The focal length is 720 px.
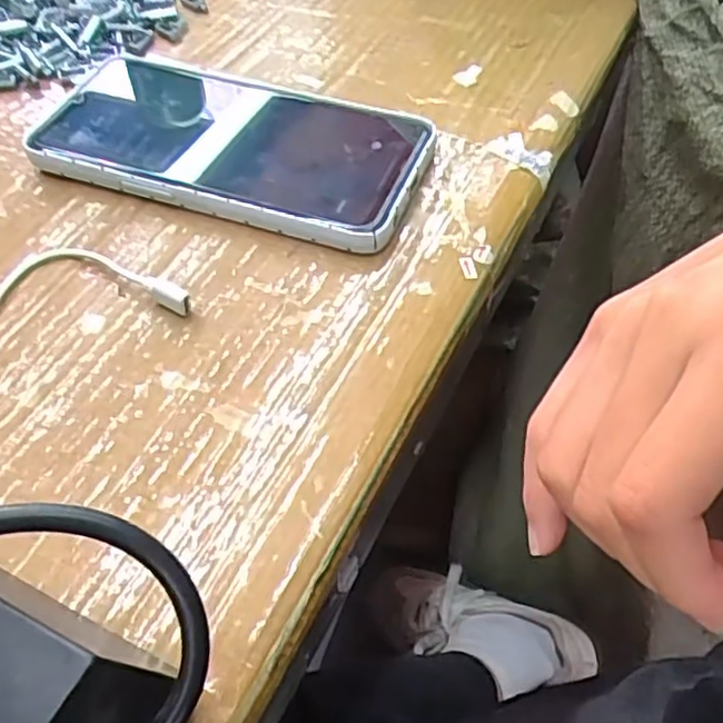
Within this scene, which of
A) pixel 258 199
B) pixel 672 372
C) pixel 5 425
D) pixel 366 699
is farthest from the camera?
pixel 366 699

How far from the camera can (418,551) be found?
94.3 centimetres

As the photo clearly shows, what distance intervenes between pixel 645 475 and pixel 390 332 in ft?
0.42

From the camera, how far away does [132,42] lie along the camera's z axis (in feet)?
1.23

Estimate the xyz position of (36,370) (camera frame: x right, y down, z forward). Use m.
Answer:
(-0.112, 0.003, 0.249)

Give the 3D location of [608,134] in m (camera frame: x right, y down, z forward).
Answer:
(0.177, -0.162, 0.516)

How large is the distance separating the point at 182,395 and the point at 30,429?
1.95 inches

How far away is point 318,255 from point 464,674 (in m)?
0.41

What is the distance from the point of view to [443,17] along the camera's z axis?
0.39 metres

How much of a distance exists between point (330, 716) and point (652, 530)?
1.210ft

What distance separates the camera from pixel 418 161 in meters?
0.30

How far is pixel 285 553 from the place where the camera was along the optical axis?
0.21 meters

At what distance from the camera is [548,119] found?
0.33 m

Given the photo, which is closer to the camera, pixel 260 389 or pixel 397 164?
pixel 260 389

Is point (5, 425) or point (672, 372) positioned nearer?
point (672, 372)

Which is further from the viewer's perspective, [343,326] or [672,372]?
[343,326]

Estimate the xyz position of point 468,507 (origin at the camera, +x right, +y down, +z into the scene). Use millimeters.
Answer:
(121, 165, 814)

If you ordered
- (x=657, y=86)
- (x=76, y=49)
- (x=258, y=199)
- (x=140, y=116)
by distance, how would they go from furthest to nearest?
(x=657, y=86) > (x=76, y=49) > (x=140, y=116) > (x=258, y=199)

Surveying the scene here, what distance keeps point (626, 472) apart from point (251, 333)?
14.7 cm

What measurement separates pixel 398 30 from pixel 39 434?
274 millimetres

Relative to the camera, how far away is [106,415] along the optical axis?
0.782 feet

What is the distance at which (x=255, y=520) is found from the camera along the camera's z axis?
21.7cm

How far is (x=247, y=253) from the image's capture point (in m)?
0.28
